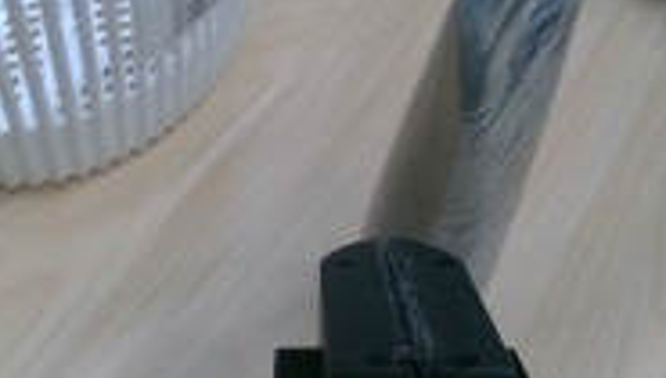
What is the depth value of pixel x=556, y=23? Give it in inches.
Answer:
5.9 inches
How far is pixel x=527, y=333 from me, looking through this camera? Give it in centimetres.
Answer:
24.2 centimetres
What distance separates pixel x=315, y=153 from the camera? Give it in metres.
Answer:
0.281 metres
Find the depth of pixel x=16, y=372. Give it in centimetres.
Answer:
21.3 centimetres
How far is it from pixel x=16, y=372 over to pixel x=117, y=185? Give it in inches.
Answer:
2.9 inches
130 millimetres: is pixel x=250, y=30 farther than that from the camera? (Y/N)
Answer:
Y
